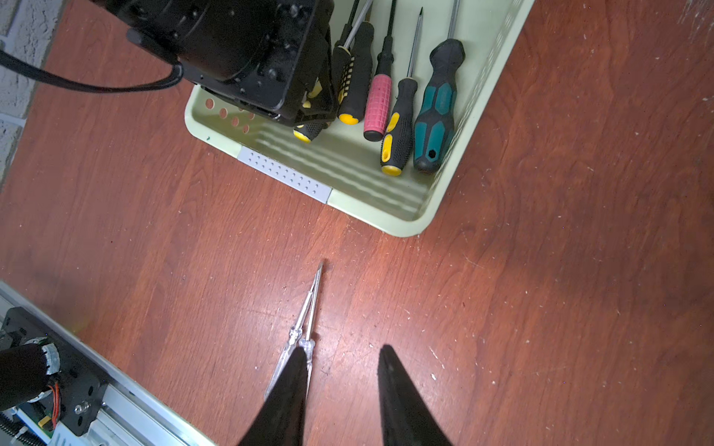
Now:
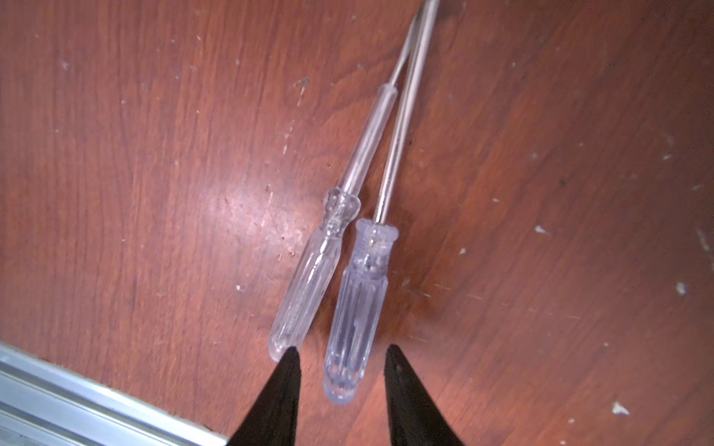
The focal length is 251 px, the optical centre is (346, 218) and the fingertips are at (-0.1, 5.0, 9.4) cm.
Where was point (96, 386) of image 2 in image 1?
[184, 422]
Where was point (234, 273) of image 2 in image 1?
[255, 360]
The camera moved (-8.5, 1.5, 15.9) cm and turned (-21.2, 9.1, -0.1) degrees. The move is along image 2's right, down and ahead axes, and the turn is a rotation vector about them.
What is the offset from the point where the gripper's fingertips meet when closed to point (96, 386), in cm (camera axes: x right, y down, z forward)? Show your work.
Match in image 1: (184, 422)
Lens distortion: small, but non-square pixels can throw off triangulation
Depth by eye ≈ 13.2 cm
Right of the camera ≈ -13.2 cm
Down from the camera ≈ 8.3 cm
Offset = (right, down, depth) − fingertips = (-13.2, 8.3, 13.2) − (-0.1, 5.0, 9.4) = (-13.1, 3.3, 3.8) cm
Between the fingers? no
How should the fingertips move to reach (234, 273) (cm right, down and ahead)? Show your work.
Match in image 1: (255, 360)
Lens distortion: small
Without the rotation = (255, 360) rotated by (21.2, -9.1, 0.1) degrees = (221, 260)
Parallax in x = 221 − 234 = -13 px
Pixels from centre = 221 − 346 = -125 px
Depth = (focal length × move right − pixels from centre × move ahead) ÷ parallax = (251 × (-8.5) − (-125) × 15.9) ÷ (-13) = (-2133.5 − (-1987.5)) ÷ (-13) = -146 ÷ (-13) = 11.2 cm
Right of the camera ≈ -5.0 cm
Down from the camera ≈ 2.3 cm
Offset = (right, down, depth) − fingertips = (-5.0, 2.3, 11.2) − (-0.1, 5.0, 9.4) = (-4.9, -2.7, 1.8) cm
Between the fingers? no
